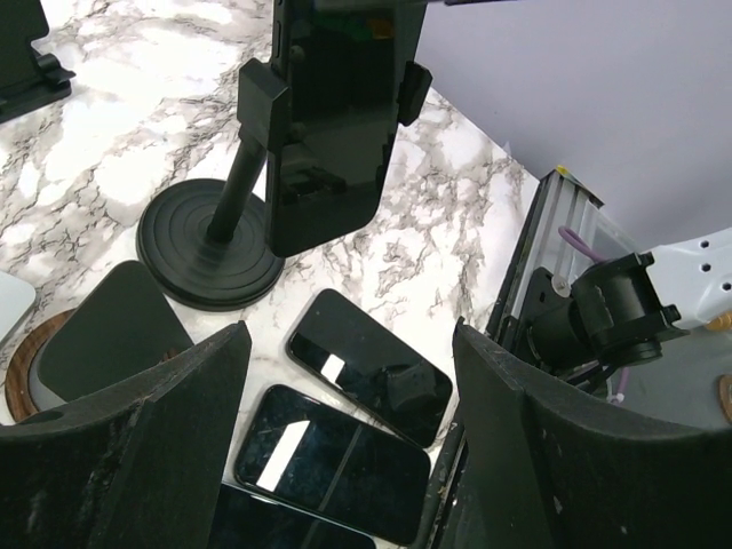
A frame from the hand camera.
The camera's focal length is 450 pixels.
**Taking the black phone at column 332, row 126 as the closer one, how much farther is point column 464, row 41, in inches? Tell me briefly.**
by 15.8 inches

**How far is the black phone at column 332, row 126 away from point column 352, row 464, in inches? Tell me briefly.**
About 9.6 inches, straight-line.

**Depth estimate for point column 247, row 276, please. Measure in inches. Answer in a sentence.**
Its depth is about 13.7 inches.

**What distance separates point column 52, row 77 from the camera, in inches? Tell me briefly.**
Roughly 13.1 inches.

